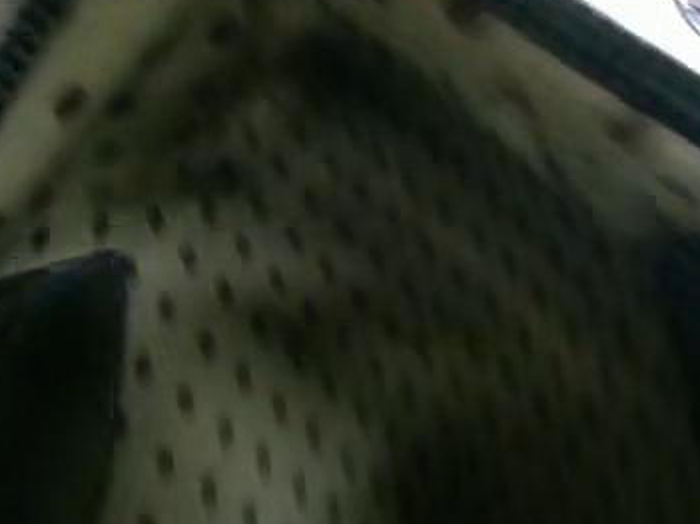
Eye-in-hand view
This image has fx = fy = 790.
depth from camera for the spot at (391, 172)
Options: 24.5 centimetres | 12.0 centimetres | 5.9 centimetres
12.0 centimetres
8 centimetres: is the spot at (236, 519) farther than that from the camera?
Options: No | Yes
Yes
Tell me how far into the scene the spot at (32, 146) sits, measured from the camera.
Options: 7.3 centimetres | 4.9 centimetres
7.3 centimetres
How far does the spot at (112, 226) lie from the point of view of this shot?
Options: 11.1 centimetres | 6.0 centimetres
11.1 centimetres
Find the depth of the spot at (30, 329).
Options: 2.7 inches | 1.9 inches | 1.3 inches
2.7 inches
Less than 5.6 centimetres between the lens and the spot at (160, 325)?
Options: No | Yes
No
